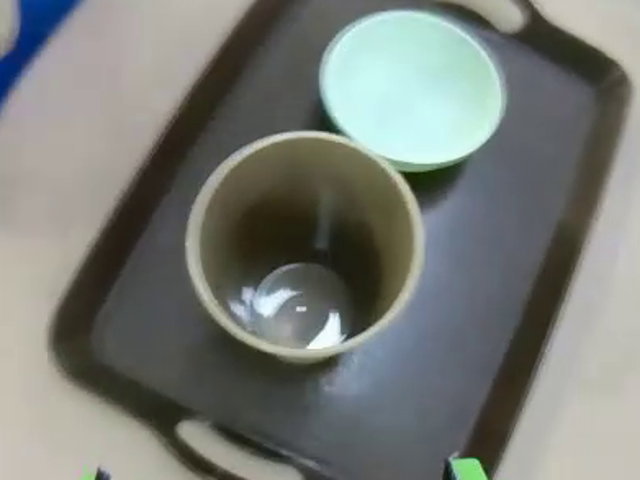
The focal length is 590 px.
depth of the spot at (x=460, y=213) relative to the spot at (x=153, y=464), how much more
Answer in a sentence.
The additional distance from the camera to the spot at (x=460, y=213), beyond the spot at (x=153, y=464), is 5.6 cm.
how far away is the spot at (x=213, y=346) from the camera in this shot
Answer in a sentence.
The photo places the spot at (x=213, y=346) at a depth of 36.5 cm.
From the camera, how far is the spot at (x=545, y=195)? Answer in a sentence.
The camera is separated from the spot at (x=545, y=195) by 40.9 cm.
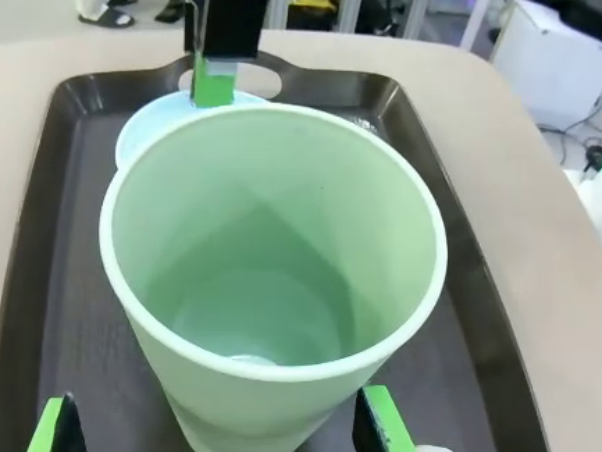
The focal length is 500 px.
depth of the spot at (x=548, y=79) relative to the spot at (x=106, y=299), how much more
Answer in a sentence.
The additional distance from the camera to the spot at (x=548, y=79), beyond the spot at (x=106, y=299), is 159.4 cm.
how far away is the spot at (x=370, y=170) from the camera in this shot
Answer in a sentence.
The photo places the spot at (x=370, y=170) at a depth of 13.7 cm.
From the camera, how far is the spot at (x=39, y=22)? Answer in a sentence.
The camera is separated from the spot at (x=39, y=22) by 210.6 cm.
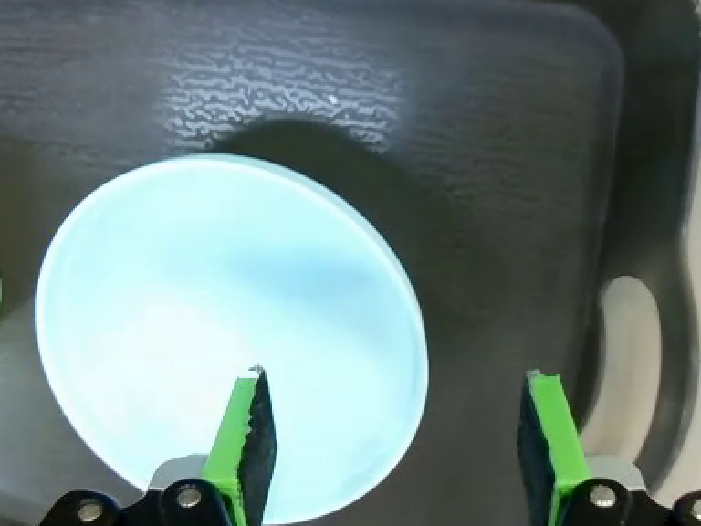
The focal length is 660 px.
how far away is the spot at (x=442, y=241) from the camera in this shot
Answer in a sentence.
The photo places the spot at (x=442, y=241) at a depth of 21.4 cm.
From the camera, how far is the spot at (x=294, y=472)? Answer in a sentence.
The camera is separated from the spot at (x=294, y=472) by 19.1 cm.
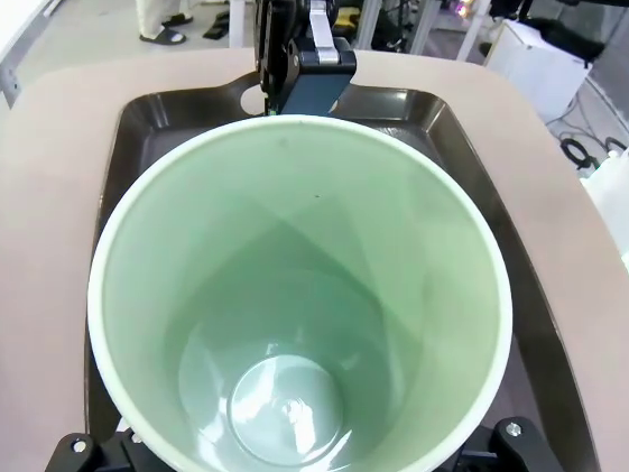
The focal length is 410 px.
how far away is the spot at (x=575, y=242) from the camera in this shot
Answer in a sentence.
The photo places the spot at (x=575, y=242) at a depth of 32.2 cm.
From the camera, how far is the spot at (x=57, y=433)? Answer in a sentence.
The camera is separated from the spot at (x=57, y=433) by 18.3 cm.
